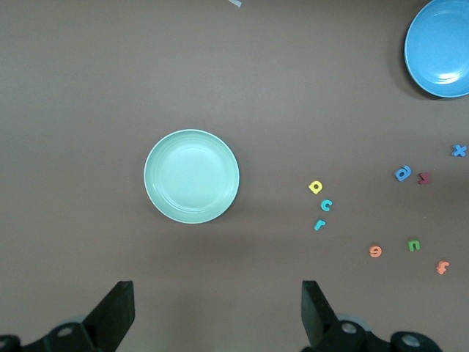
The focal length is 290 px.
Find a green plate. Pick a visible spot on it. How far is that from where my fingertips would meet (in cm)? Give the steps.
Where the fingertips would meet: at (218, 286), depth ≈ 16.4 cm
Green plate: at (193, 176), depth ≈ 61.0 cm
Ahead = object depth - fingertip depth = 61.0 - 16.4 = 44.6 cm
Right of the fingertips ≈ -8.3 cm
Down from the fingertips ≈ -6.8 cm
Distance = √(ahead² + right² + down²) = √(44.6² + (-8.3)² + (-6.8)²) = 45.9 cm
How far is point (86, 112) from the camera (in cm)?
59.3
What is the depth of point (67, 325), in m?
0.105
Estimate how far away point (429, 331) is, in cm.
67.4
